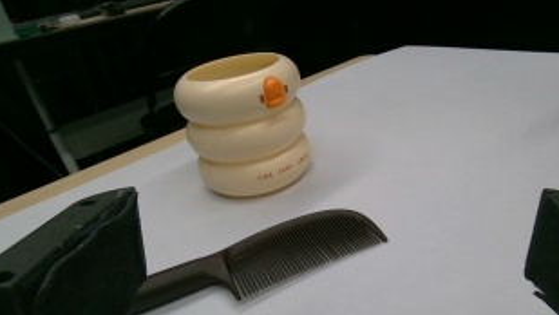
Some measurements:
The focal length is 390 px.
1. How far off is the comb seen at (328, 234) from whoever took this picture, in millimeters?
265
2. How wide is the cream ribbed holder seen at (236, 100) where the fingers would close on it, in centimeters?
9.5
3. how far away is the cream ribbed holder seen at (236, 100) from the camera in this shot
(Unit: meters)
0.283
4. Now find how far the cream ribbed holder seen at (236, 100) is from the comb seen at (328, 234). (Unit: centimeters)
11.6
